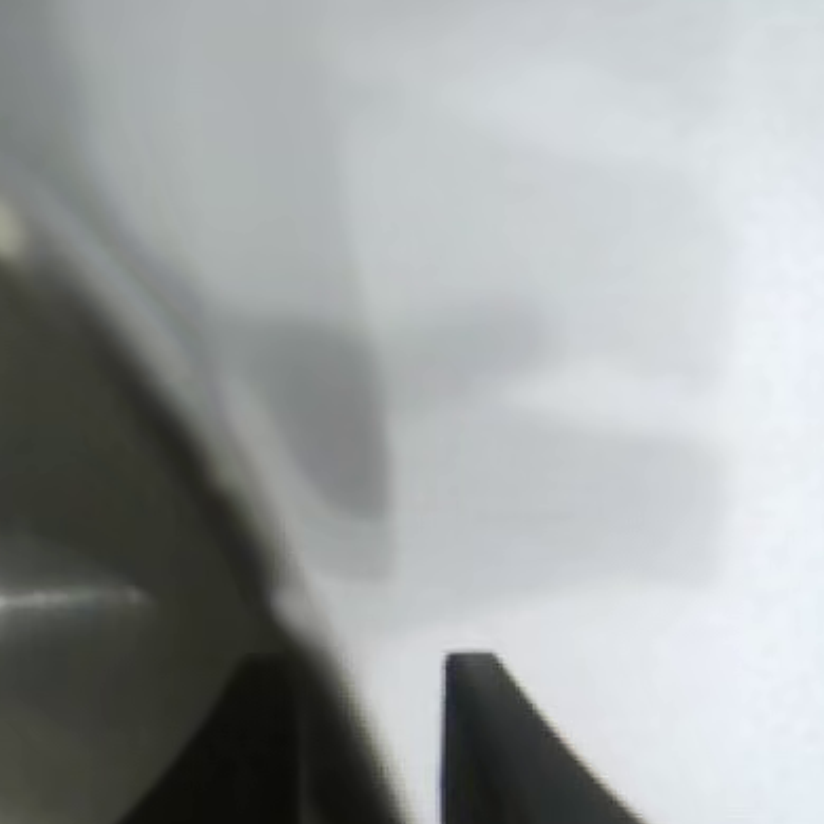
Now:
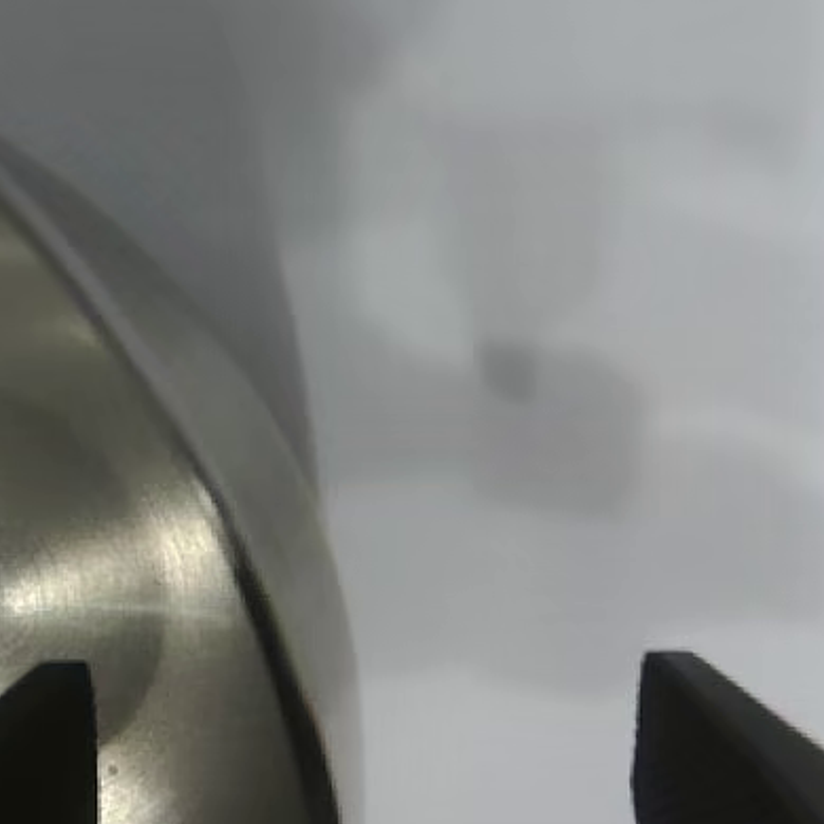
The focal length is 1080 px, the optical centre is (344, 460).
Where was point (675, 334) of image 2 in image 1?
[247, 168]
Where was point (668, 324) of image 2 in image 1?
[239, 155]
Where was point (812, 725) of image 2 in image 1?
[411, 604]
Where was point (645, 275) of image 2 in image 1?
[209, 94]
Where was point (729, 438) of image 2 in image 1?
[314, 292]
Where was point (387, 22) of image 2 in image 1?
out of view
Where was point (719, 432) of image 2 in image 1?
[303, 285]
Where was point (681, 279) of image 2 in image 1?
[250, 100]
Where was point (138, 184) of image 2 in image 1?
out of view
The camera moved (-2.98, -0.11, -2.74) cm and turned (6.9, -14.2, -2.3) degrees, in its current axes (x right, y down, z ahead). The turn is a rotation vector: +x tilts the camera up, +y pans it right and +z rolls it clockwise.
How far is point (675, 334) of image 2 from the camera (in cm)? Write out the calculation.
Same point in image 1: (247, 168)
Lens distortion: small
With the camera's turn undone = (247, 168) rotated by (-6.9, 14.2, 2.3) degrees = (525, 304)
Shift in x = 525 - 675 = -150 px
Pixels from centre = 525 - 344 = 181 px
Depth = (focal length × move right - pixels from centre × move ahead) / shift = (1080 × (-2.98) - 181 × (-2.74)) / (-150) = (-3218.4 - (-495.94)) / (-150) = -2722.46 / (-150) = 18.1 cm
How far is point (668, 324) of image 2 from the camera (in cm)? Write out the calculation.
Same point in image 1: (239, 155)
Lens distortion: small
With the camera's turn undone = (239, 155) rotated by (-6.9, 14.2, 2.3) degrees = (517, 292)
Shift in x = 517 - 668 = -151 px
Pixels from centre = 517 - 344 = 173 px
Depth = (focal length × move right - pixels from centre × move ahead) / shift = (1080 × (-2.98) - 173 × (-2.74)) / (-151) = (-3218.4 - (-474.02)) / (-151) = -2744.38 / (-151) = 18.2 cm
